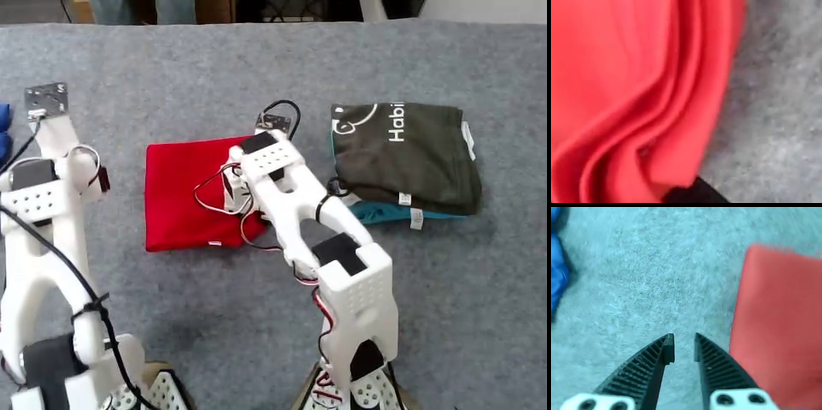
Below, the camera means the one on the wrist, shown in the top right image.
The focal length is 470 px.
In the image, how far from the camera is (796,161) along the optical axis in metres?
0.124

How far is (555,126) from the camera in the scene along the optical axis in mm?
122

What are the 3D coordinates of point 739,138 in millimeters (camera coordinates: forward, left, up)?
(118, -13, -9)

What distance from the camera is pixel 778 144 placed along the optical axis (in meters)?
0.120

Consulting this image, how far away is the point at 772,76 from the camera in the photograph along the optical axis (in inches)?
4.33

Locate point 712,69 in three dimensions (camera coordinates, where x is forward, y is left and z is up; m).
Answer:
(0.103, -0.005, 0.007)

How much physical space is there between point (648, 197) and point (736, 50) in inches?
1.56

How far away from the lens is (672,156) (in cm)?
11.1

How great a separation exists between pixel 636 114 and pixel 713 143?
0.023 m

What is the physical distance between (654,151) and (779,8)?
43 mm

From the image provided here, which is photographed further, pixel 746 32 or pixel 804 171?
pixel 804 171

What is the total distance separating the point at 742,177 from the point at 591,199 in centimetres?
4.0

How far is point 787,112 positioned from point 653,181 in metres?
0.036

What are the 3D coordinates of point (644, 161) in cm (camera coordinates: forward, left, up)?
(11.3, 1.0, -1.5)

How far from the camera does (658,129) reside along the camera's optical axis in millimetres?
107

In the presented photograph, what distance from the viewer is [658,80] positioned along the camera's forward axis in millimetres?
102

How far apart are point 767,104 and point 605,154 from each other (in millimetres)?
40

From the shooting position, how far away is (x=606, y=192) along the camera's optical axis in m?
0.113

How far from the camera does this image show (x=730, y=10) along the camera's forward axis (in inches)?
3.81
